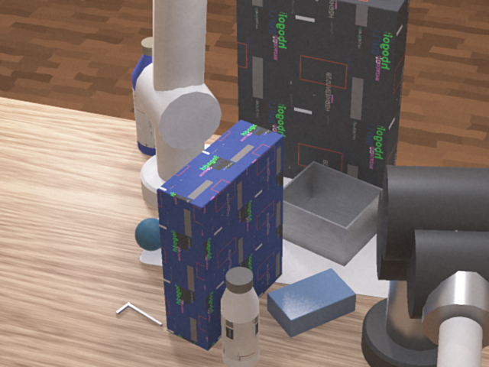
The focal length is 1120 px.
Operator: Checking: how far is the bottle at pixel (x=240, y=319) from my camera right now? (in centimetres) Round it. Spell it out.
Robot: One hundred twenty-four centimetres
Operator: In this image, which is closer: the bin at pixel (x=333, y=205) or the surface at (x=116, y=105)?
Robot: The bin at pixel (x=333, y=205)
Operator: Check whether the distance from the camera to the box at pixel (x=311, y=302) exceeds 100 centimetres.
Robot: Yes
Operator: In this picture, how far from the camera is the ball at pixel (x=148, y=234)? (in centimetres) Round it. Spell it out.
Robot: One hundred forty-three centimetres
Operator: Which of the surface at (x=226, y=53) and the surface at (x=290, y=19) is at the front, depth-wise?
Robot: The surface at (x=290, y=19)
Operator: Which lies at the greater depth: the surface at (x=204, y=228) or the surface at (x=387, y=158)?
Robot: The surface at (x=387, y=158)
